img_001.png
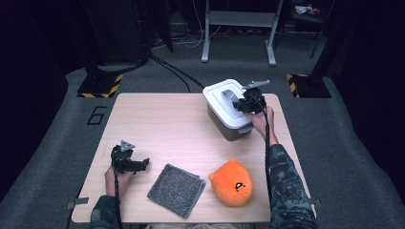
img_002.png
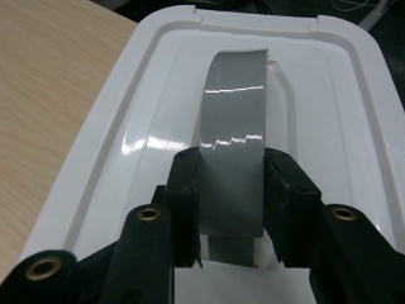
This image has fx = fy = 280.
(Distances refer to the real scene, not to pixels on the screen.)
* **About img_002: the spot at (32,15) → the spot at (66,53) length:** 12.6 cm
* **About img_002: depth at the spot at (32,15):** 44.2 cm
